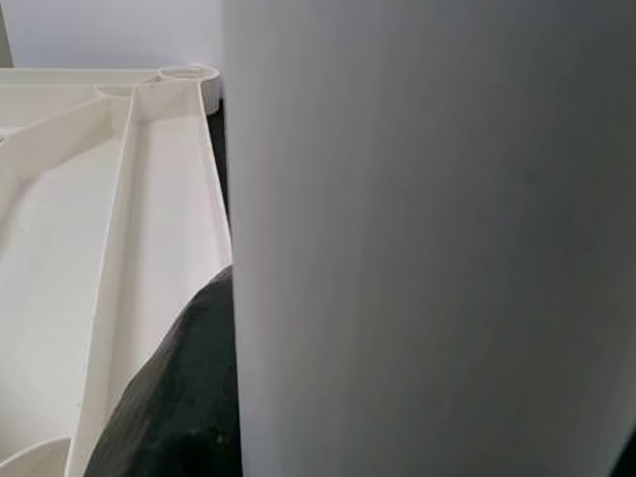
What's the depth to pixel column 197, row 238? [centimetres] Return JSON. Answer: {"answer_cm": 28.3}
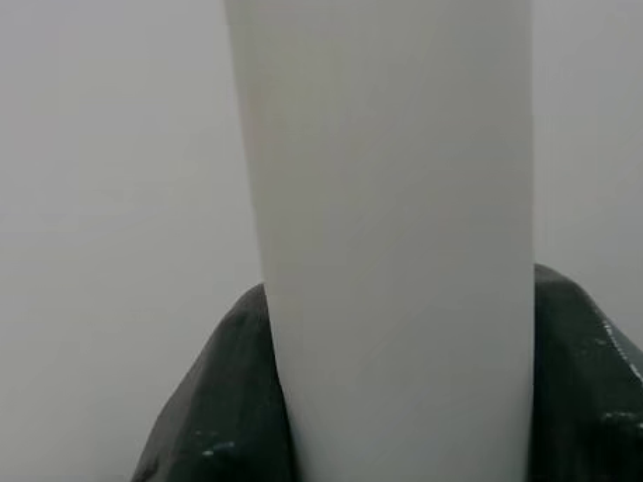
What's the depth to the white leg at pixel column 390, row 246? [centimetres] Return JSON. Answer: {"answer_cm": 5.9}
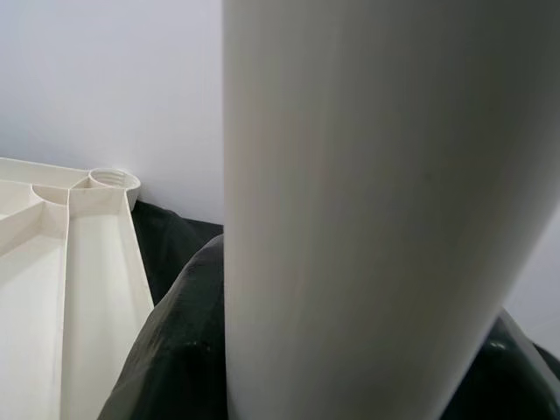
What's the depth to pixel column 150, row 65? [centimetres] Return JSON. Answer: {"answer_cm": 42.9}
